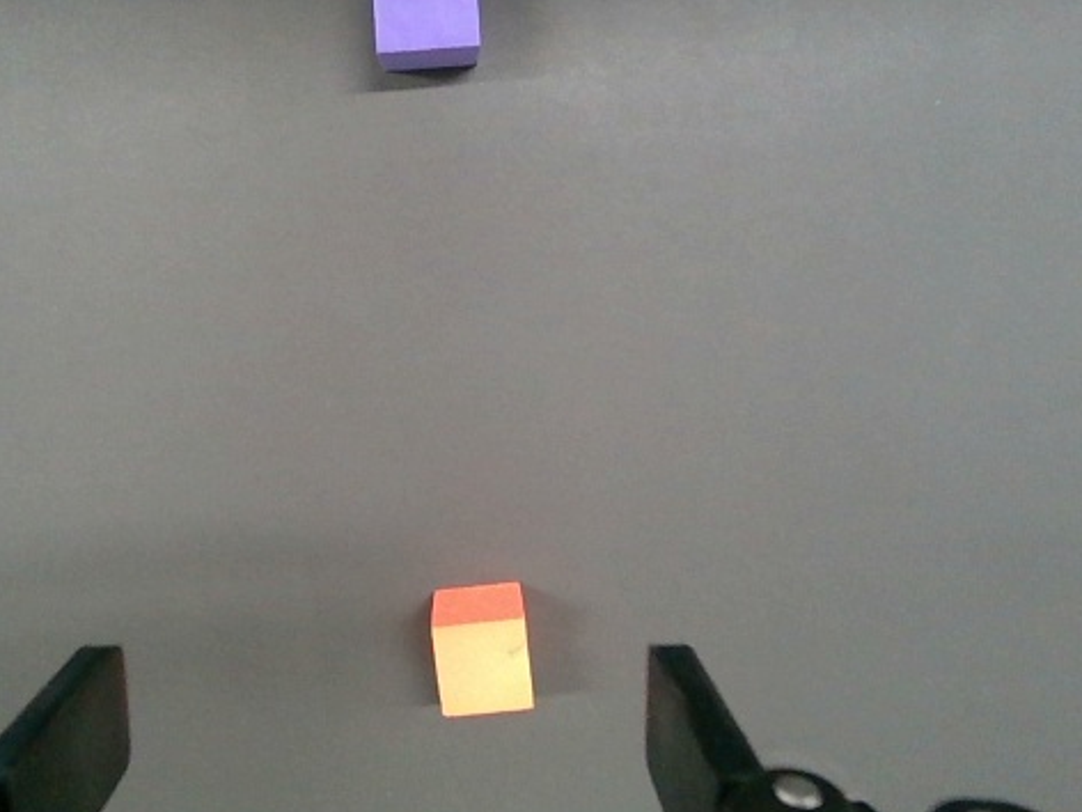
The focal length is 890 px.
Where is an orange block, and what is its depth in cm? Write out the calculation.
Location: (480, 634)
Edges: (474, 585), (487, 713)
Size in pixels = √((487 − 474)² + (713 − 585)²) = 129 px
Actual size ≈ 8.4 cm
Depth = focal length × actual size ÷ size in pixels = 890 × 8.4 ÷ 129 = 58.0 cm
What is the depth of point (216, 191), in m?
0.593
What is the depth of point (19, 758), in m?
0.116
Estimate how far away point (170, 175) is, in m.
0.592
